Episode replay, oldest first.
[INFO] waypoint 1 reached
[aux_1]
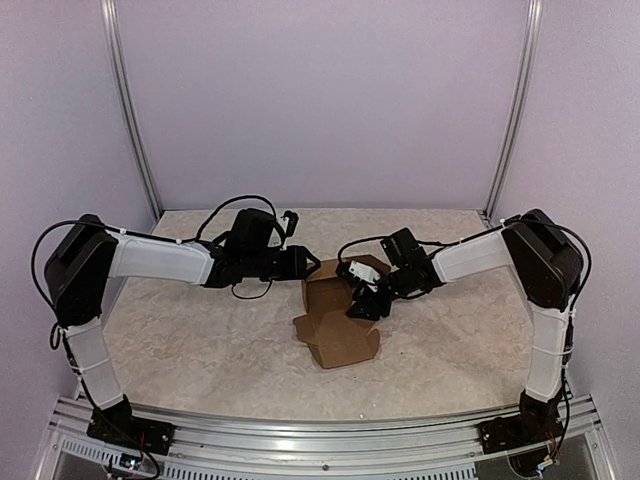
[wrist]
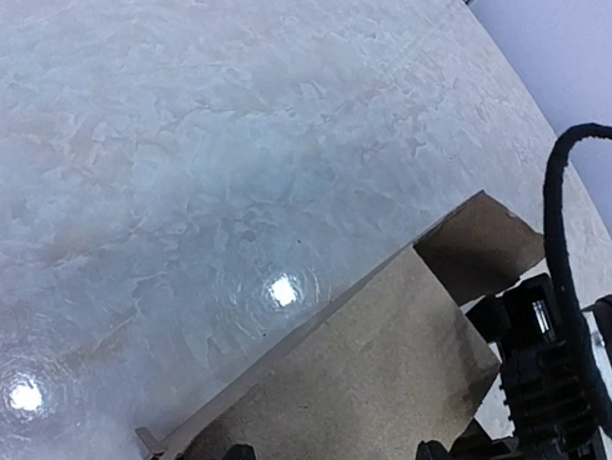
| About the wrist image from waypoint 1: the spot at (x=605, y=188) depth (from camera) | 53.4 cm |
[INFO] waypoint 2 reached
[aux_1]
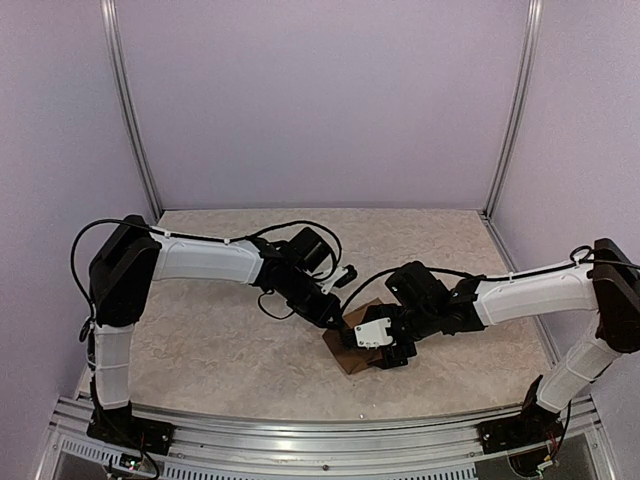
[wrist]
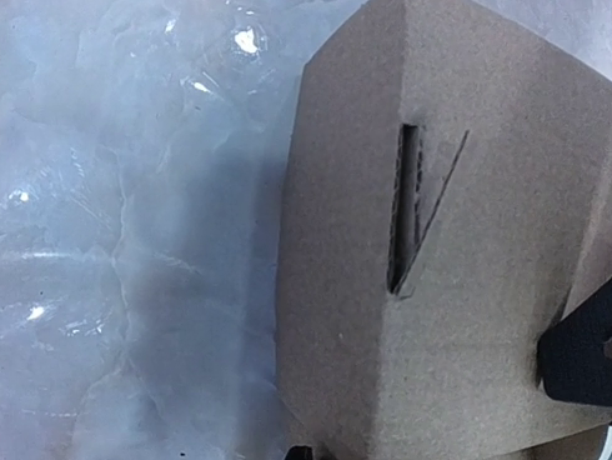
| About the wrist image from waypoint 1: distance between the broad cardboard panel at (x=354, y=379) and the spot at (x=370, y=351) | 1.2 cm |
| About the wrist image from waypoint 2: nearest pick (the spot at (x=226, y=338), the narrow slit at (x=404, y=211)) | the narrow slit at (x=404, y=211) |
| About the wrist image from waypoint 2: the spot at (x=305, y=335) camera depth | 10.4 cm |
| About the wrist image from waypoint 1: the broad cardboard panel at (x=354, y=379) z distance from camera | 13.2 cm |
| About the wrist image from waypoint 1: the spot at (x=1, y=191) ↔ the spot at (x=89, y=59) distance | 10.2 cm |
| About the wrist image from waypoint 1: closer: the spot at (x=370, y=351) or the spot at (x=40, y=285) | the spot at (x=370, y=351) |
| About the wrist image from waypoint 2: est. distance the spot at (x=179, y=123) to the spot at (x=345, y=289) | 7.2 cm |
